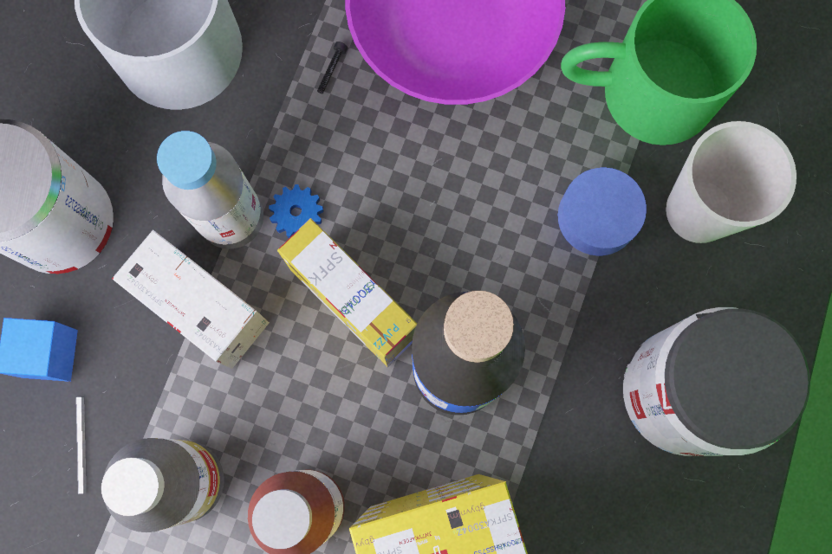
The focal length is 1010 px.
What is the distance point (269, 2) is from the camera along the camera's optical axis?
71.6 centimetres

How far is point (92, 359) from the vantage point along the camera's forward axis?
67.1cm

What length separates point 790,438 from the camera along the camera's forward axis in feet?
2.17

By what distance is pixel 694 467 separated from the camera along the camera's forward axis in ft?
2.16

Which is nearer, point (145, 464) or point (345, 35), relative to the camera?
point (145, 464)

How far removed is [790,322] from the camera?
26.57 inches

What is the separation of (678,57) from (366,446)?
0.34 metres

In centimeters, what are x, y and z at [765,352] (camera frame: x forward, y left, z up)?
(55.3, -19.2, -4.2)

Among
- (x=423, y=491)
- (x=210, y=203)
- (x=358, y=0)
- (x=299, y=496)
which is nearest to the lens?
(x=299, y=496)

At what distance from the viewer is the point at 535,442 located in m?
0.66

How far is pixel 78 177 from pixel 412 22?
25.3 cm

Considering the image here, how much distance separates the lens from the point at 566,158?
69.3 cm

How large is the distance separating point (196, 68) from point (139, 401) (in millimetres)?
222

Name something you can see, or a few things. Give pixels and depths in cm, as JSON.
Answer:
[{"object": "bottle", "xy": [161, 484], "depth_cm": 54.0}, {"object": "cylinder", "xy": [601, 211], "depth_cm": 66.1}]

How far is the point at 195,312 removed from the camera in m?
0.62

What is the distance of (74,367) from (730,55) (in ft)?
1.58

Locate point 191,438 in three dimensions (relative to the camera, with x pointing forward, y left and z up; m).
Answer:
(0.660, 0.147, -0.106)

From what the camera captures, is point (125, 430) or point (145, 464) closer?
point (145, 464)
